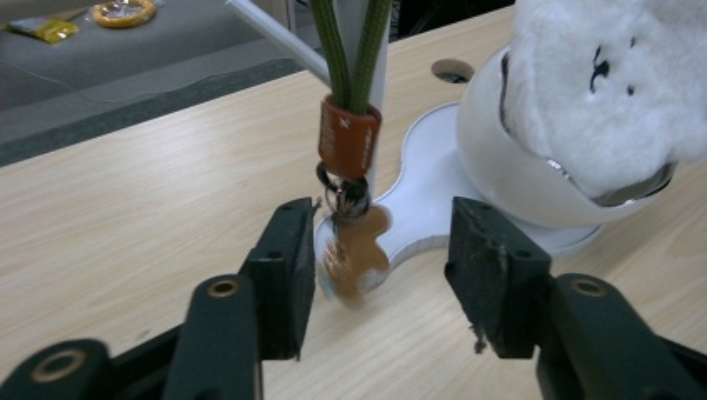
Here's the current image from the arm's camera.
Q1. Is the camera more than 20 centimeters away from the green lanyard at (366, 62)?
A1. No

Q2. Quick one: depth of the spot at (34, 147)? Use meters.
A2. It's about 1.291 meters away.

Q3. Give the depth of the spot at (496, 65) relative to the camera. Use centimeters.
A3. The camera is 21.9 centimeters from the spot at (496, 65).

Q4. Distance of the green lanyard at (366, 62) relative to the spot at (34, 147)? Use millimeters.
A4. I get 1656 millimeters.

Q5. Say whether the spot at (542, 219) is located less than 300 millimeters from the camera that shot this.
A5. Yes

